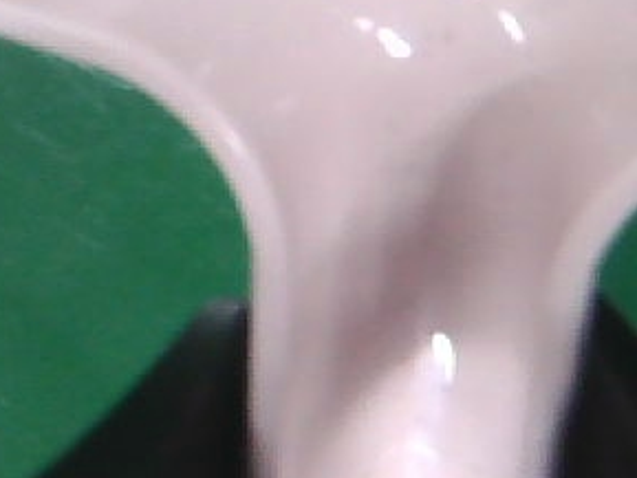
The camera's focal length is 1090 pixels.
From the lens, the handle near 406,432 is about 0.108 meters away.
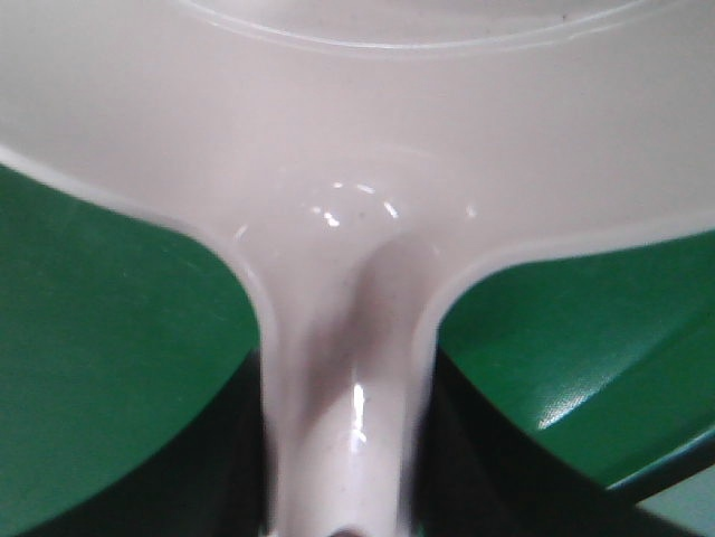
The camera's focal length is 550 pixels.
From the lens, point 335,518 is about 0.113 meters away.
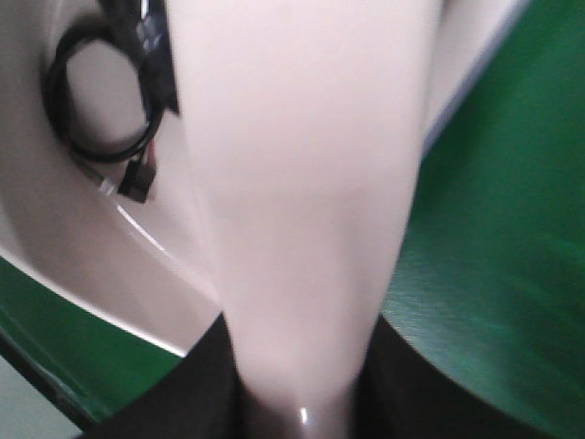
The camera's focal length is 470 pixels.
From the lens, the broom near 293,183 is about 0.077 meters away.
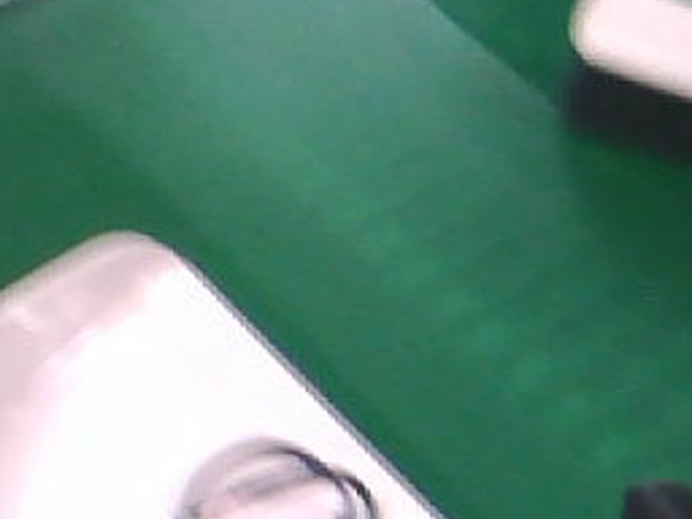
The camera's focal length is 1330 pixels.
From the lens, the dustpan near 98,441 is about 0.471 meters away.
